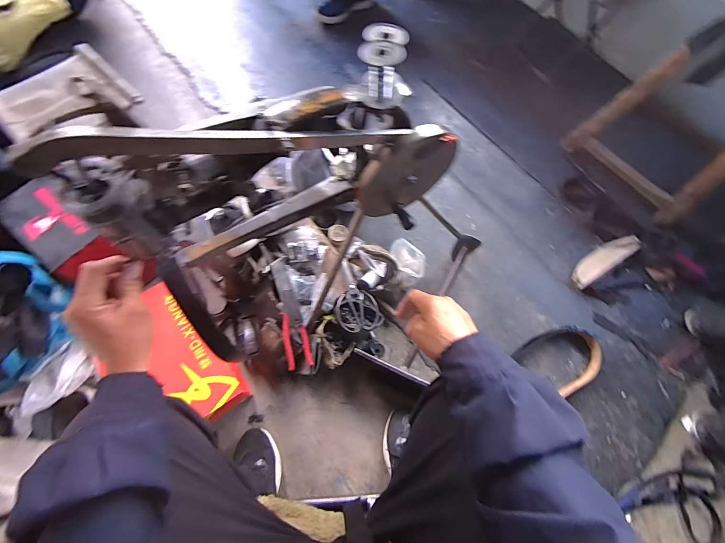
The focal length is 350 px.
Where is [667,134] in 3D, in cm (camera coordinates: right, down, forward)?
(91.2, -41.1, 103.6)

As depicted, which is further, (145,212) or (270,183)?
(270,183)

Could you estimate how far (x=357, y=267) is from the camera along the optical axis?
0.831 m

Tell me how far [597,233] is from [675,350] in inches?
13.45

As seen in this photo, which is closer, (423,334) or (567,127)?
(423,334)

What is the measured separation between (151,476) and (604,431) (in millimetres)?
871

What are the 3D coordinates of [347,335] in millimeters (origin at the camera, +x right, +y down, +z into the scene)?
(-36, 151, 818)

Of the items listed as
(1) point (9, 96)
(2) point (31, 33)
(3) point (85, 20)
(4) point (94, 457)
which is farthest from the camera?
(3) point (85, 20)

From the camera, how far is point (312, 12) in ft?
3.698

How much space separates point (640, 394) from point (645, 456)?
0.436 feet

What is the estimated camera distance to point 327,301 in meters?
0.794

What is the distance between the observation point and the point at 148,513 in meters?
0.349

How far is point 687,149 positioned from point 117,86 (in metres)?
1.501

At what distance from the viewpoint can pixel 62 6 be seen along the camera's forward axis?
0.850 metres

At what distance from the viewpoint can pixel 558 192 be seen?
100.9cm

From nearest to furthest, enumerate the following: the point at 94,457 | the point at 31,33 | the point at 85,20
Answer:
1. the point at 94,457
2. the point at 31,33
3. the point at 85,20

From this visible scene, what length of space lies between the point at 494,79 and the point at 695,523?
122.6cm

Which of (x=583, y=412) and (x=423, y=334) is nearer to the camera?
(x=423, y=334)

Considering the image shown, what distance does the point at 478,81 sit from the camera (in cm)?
110.5

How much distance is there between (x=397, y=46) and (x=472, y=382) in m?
0.347

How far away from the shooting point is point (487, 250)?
2.982ft

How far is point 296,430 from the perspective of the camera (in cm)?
74.9

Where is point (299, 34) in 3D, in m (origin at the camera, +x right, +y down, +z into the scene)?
(-0.204, -0.774, 1.131)
